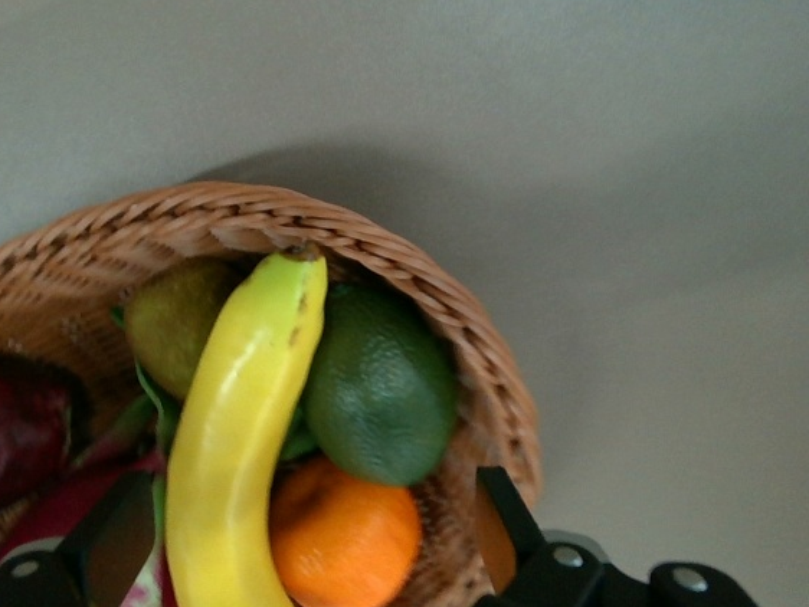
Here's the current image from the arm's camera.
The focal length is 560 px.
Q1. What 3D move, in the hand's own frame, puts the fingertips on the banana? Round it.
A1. left 0.02 m / up 0.02 m / forward 0.03 m

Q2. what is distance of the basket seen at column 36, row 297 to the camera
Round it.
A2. ~0.24 m

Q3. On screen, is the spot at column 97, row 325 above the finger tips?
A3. yes

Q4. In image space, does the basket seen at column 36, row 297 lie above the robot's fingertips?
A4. yes

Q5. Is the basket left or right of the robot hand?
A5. left

